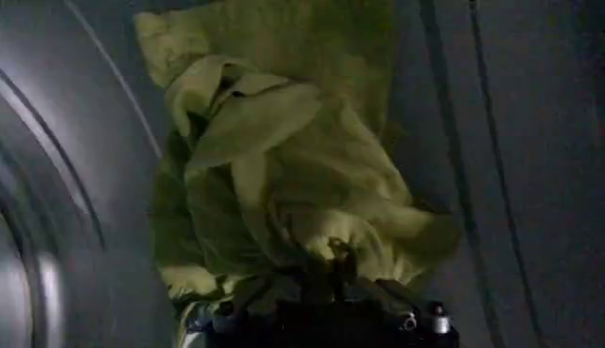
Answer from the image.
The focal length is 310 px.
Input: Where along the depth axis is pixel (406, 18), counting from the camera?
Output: ~178 millimetres.
